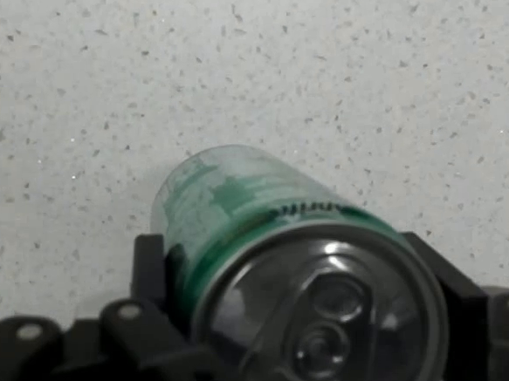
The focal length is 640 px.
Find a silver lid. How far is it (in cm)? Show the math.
Location: (323, 307)
Edges: (197, 319), (444, 309)
Apparent size = √((444 - 197)² + (319 - 309)²) = 247 px
Physical size ≈ 5.4 cm
Distance = focal length · physical size / apparent size = 640 · 5.4 / 247 = 14.0 cm
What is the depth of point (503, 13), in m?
0.258
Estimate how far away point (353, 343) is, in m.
0.141
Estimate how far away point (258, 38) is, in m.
0.250
